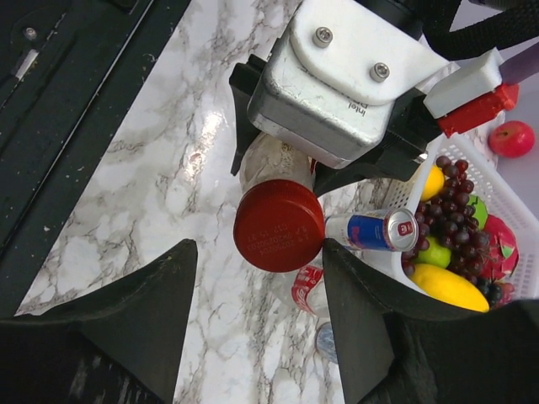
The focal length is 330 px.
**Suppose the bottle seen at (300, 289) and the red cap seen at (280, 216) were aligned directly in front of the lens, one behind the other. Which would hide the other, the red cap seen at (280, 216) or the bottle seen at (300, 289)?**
the red cap

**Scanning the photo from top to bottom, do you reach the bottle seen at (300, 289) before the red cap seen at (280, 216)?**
no

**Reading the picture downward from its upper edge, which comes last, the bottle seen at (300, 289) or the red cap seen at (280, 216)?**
the bottle

